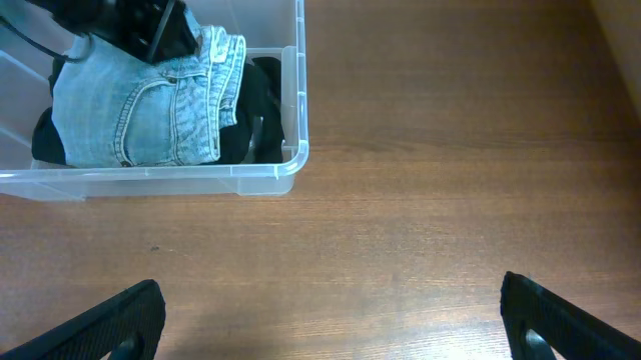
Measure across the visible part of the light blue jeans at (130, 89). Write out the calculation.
Real size ≈ 20.4 cm
Opposite edges: (54, 92), (240, 87)
Size in pixels = √((240 − 54)² + (92 − 87)²) = 186 px
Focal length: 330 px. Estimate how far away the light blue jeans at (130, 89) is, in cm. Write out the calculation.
Distance = focal length × real size ÷ size in pixels = 330 × 20.4 ÷ 186 = 36.2 cm
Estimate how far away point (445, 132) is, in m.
0.487
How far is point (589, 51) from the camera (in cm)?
55.4
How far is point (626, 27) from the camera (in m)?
0.544
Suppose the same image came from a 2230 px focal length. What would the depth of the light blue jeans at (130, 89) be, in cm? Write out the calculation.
Distance = focal length × real size ÷ size in pixels = 2230 × 20.4 ÷ 186 = 244.6 cm
